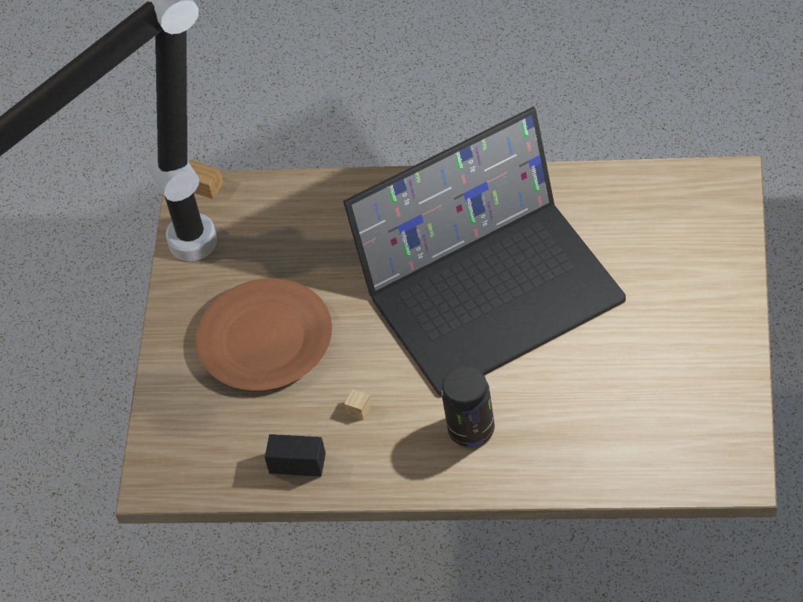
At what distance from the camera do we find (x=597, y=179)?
3.961m

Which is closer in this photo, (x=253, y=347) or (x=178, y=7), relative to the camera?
(x=178, y=7)

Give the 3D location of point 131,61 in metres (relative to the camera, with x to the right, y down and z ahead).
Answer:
(-0.582, -0.516, 5.173)

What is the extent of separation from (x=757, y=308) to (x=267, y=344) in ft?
2.546

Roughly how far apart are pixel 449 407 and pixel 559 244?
1.354 ft

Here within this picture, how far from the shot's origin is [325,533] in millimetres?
4412

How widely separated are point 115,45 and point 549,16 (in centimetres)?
174.7

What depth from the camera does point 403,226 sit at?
3795 mm

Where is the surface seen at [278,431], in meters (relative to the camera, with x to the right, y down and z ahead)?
(-0.191, 0.203, 3.733)

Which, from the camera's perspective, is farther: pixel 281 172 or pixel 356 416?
pixel 281 172

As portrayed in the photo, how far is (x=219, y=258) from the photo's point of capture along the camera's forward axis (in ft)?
12.963

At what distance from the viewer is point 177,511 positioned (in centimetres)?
366.6

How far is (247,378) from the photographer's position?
12.419 feet

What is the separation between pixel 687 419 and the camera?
3.663 m

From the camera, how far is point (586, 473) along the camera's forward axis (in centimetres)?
362.6

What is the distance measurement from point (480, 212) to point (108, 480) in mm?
1075

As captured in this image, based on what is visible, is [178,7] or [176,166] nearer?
[178,7]
